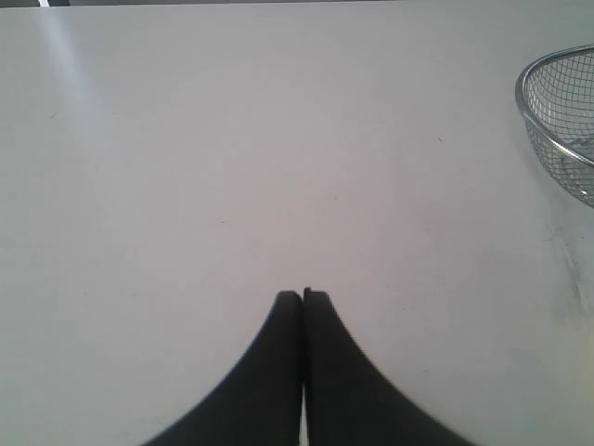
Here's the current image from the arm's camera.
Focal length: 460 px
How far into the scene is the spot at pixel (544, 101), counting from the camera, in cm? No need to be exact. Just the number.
41
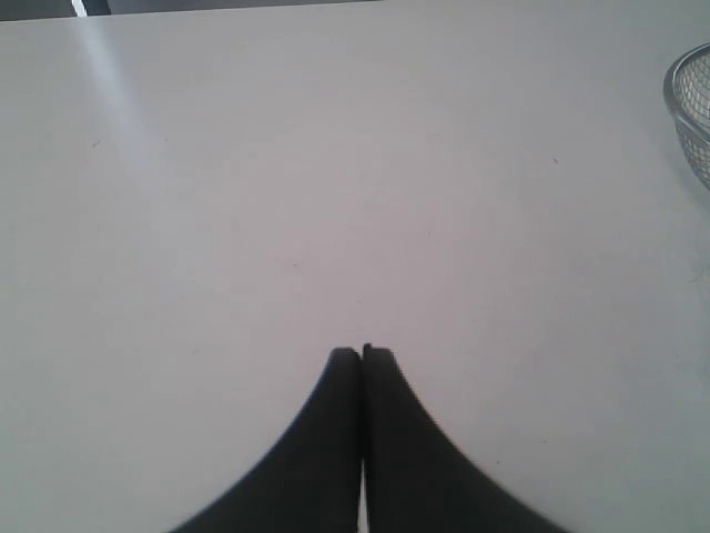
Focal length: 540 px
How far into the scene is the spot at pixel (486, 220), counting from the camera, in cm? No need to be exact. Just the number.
35
